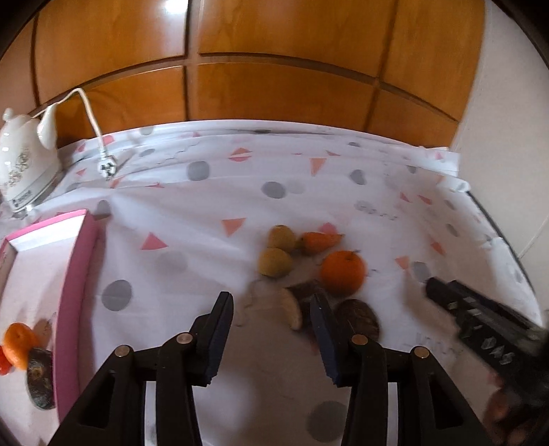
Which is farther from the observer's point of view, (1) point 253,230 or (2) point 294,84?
(2) point 294,84

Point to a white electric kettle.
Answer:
(21,168)

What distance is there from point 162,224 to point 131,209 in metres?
0.047

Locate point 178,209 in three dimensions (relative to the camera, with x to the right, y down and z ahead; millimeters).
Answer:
(-102, -16, 214)

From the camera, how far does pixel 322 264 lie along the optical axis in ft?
0.549

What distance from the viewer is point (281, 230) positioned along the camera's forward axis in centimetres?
19.1

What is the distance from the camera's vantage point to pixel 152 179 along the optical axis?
245 millimetres

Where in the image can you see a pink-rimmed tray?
(78, 276)

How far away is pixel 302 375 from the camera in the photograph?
4.63 inches

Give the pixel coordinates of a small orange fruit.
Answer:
(17, 345)

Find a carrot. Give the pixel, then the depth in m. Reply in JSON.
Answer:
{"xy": [320, 241], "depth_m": 0.195}

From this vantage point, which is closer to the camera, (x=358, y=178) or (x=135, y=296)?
(x=135, y=296)

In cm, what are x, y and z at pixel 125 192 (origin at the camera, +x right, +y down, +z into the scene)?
(-17.3, -3.9, 20.7)

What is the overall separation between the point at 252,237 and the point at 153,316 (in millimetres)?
115

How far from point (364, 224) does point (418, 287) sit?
100 millimetres

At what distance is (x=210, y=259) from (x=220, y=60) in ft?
1.144

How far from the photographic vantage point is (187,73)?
301mm

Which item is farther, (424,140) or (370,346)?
(424,140)

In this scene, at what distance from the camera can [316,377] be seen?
0.117 metres

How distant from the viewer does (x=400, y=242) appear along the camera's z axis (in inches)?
9.06

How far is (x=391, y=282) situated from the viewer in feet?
0.608
